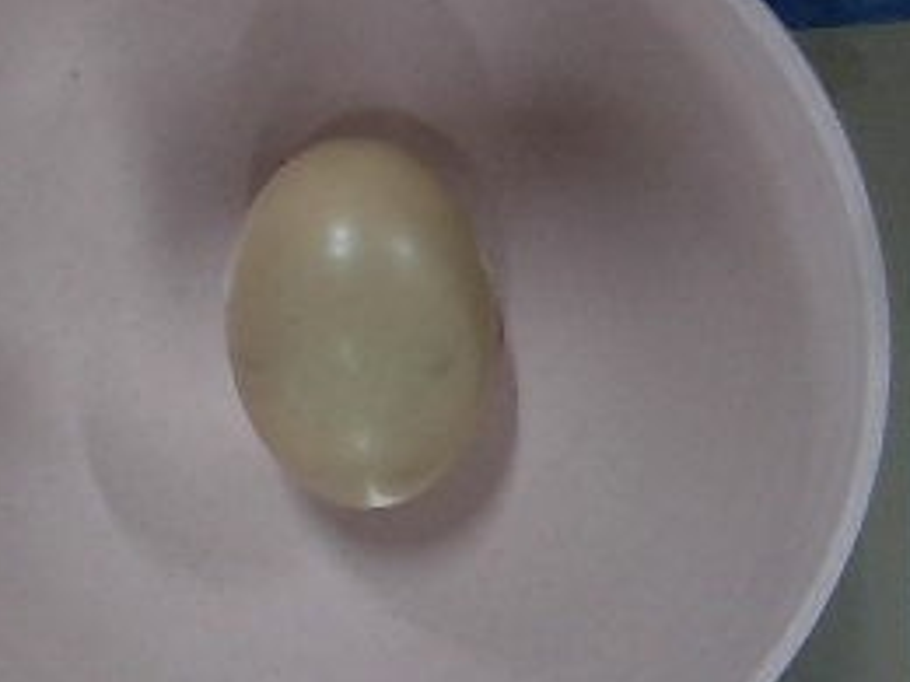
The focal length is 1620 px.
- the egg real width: 4.1 cm
